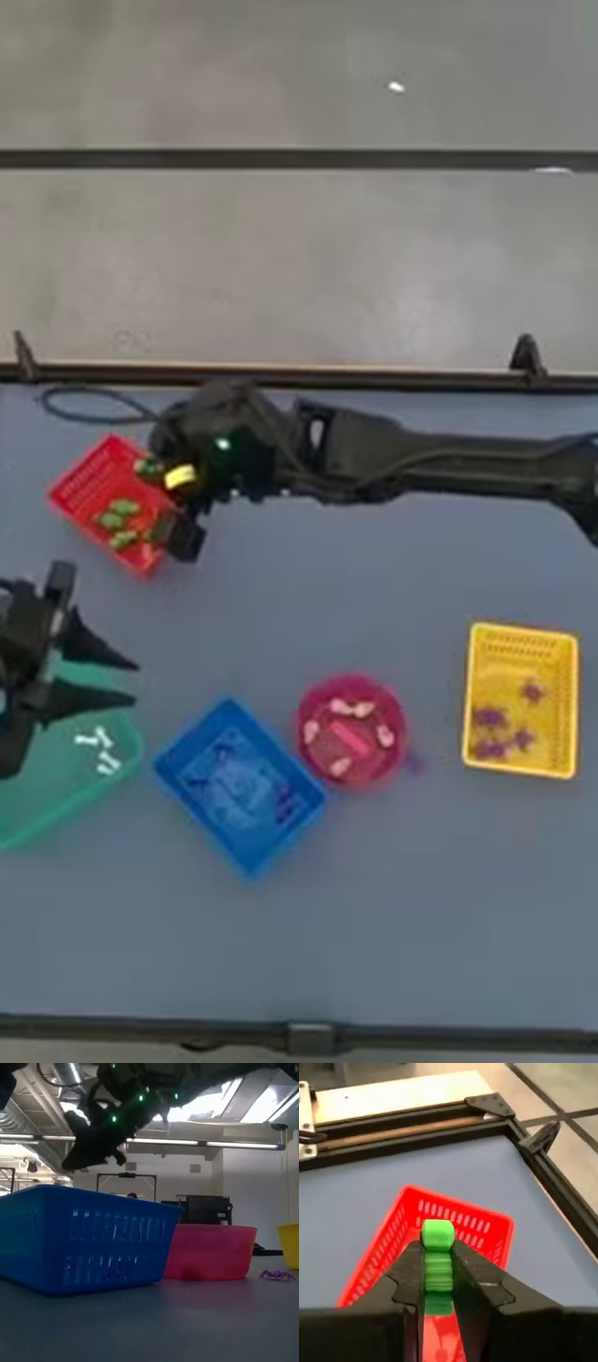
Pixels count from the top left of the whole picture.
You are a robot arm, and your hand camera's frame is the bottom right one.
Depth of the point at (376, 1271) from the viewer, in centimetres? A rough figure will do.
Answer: It's 24 cm away.
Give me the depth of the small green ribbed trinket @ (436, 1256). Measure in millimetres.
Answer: I'd say 97 mm.
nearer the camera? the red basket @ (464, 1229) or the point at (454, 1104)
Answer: The red basket @ (464, 1229) is the nearer one.
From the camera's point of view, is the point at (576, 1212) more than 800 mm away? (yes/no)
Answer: no
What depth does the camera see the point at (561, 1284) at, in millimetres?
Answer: The camera is 297 mm from the point at (561, 1284).
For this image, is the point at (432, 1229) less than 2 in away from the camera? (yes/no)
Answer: no
